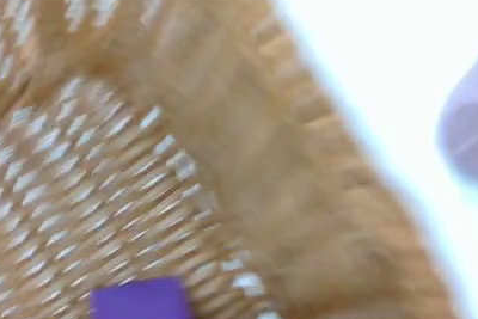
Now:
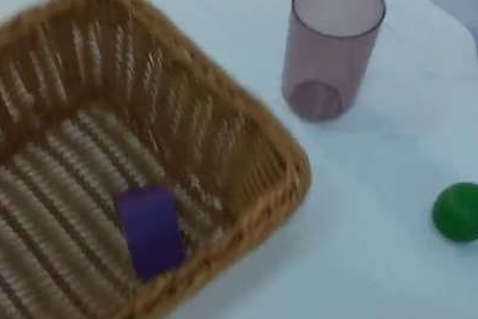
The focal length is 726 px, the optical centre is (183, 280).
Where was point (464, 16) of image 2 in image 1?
out of view
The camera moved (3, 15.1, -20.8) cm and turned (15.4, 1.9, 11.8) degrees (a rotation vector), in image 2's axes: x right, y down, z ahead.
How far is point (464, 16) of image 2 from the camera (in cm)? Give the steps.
In image 1: out of view, so can't triangulate
Estimated depth ≈ 68.2 cm
